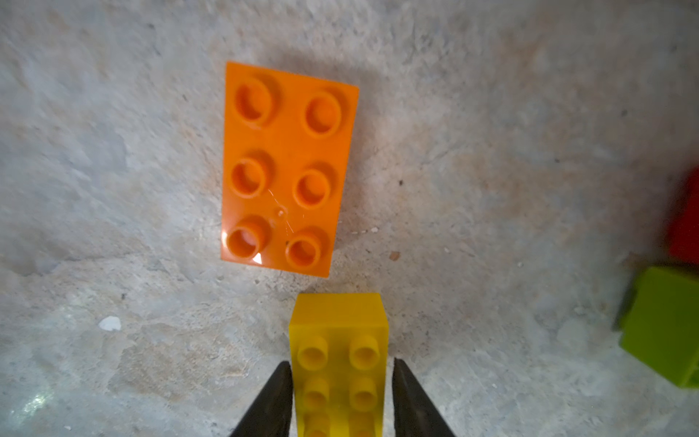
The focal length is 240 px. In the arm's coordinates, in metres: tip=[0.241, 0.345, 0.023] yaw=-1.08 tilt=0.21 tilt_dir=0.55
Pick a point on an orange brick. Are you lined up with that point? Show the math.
Orange brick: pixel (286, 166)
Going straight down, the gripper lands at: (340, 371)
Offset right in the picture: about -0.016 m
Offset up in the picture: about 0.072 m
Picture right, in the arm's axes = (cos(yaw), sin(yaw)) = (cos(-1.08), sin(-1.08)) = (0.471, -0.882)
Picture up, in the arm's axes = (-sin(yaw), cos(yaw)) = (0.882, 0.471)
Move = offset right * picture right + offset up * picture up = -0.016 * (0.471, -0.882) + 0.072 * (0.882, 0.471) = (0.056, 0.048) m
New position = tip + move = (0.241, 0.345) + (0.056, 0.048) = (0.297, 0.393) m
Distance to move = sqrt(0.056^2 + 0.048^2) = 0.074 m
Lined up (within 0.02 m)? 0.074 >= 0.02, so no
